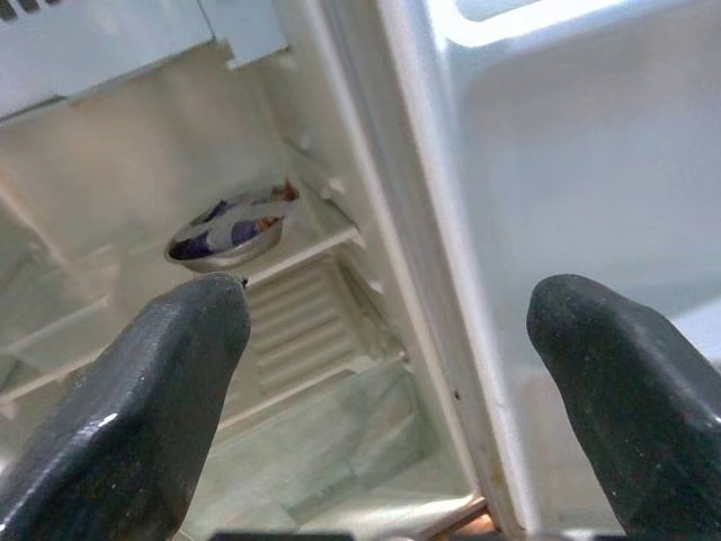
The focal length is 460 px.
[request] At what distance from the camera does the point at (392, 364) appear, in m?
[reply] about 0.583m
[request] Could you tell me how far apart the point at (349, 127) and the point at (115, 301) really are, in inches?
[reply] about 11.1in
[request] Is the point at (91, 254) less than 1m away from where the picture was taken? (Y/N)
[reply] Y
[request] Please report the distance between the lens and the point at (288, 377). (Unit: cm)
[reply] about 57.7cm
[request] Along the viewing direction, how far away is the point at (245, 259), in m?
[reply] about 0.485m
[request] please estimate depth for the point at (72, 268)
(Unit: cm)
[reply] about 61.8cm
